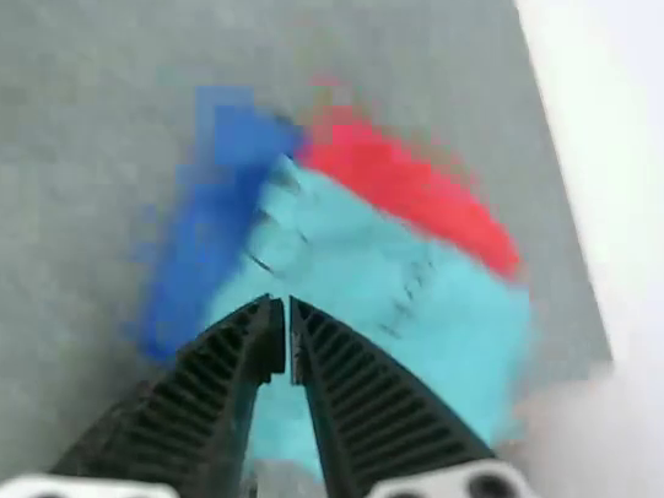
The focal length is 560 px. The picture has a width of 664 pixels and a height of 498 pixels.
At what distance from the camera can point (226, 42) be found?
34.6 cm

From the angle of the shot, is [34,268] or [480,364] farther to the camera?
[480,364]

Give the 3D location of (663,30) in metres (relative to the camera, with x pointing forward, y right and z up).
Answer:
(0.453, 0.269, 0.178)

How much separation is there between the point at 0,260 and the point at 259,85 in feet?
0.584

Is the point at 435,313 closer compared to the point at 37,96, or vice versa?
the point at 37,96

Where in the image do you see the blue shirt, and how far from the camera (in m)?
[217, 218], 0.321 m

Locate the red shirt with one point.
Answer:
[414,182]

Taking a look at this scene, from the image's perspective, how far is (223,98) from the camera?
34.1 centimetres

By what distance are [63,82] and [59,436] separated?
19.0 cm

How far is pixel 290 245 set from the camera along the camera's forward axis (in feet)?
1.103

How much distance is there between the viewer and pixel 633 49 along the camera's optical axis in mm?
461

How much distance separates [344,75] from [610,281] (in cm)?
35.3

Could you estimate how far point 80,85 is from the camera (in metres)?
0.311

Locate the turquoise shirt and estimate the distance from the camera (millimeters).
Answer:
(393,303), 368 millimeters

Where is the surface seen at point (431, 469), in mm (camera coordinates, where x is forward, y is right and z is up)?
(83, 15, -32)

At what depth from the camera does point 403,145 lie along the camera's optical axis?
386mm

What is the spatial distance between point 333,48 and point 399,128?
0.070 m

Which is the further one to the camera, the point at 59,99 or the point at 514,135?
the point at 514,135

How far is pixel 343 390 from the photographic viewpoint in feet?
0.333

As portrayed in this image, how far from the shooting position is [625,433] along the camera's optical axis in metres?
0.572
